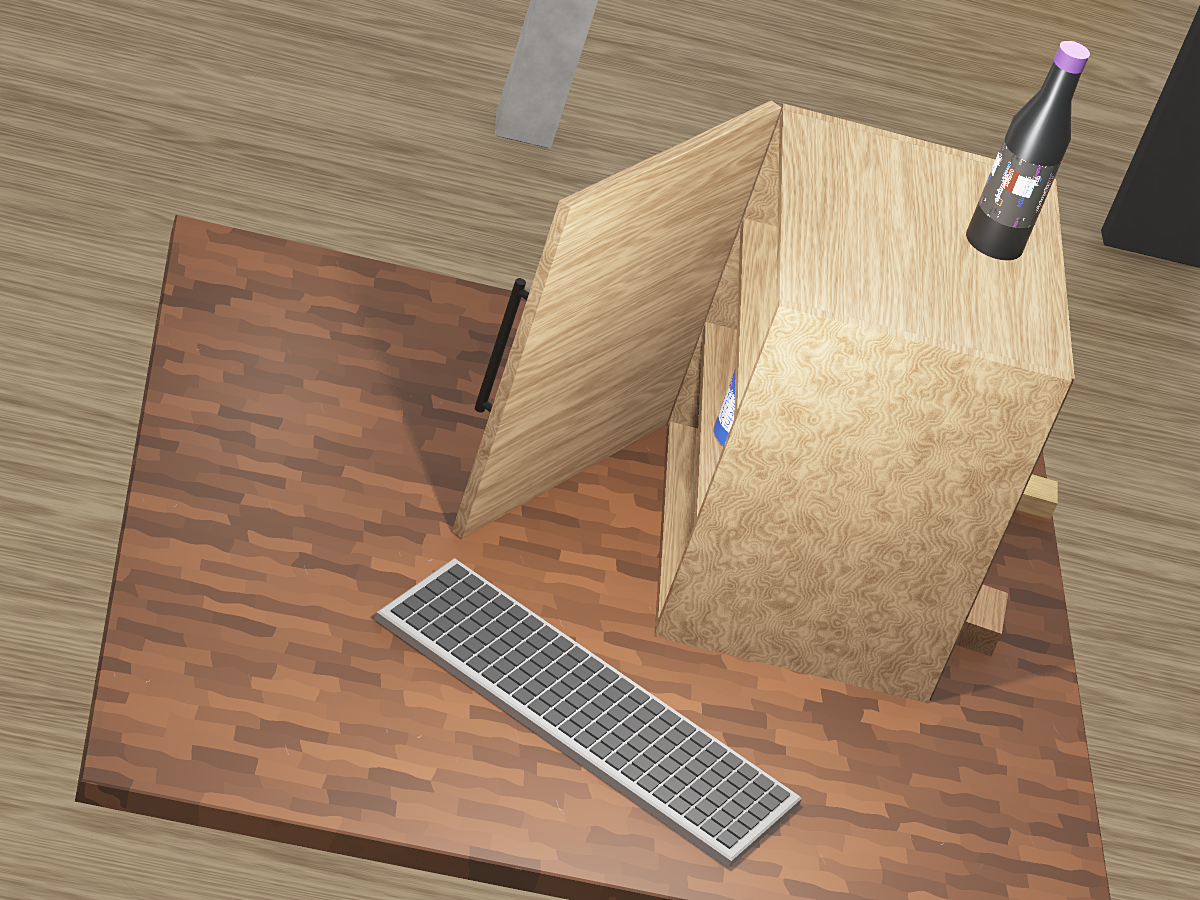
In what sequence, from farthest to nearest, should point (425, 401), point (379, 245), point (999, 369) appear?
point (379, 245) → point (425, 401) → point (999, 369)

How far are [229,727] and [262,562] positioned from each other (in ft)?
0.803

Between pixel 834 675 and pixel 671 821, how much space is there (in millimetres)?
318

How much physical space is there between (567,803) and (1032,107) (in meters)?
0.802

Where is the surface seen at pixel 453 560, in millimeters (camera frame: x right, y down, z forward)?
(-147, 111, 3637)

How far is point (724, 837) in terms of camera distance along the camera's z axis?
3425 millimetres

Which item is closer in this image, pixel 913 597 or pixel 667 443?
pixel 913 597

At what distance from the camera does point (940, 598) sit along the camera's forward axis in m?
3.604

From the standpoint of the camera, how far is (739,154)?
3667 mm

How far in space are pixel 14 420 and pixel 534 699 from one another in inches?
67.61

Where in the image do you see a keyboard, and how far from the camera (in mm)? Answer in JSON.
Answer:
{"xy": [590, 711], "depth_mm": 3512}

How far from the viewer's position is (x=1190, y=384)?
19.384ft

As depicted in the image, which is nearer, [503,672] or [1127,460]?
[503,672]

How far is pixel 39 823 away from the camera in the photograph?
14.585ft

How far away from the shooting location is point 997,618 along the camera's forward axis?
3774 mm

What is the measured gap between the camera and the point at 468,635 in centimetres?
355.0

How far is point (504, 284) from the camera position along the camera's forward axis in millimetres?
5600

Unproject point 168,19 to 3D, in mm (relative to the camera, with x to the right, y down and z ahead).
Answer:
(-705, -704, 5922)
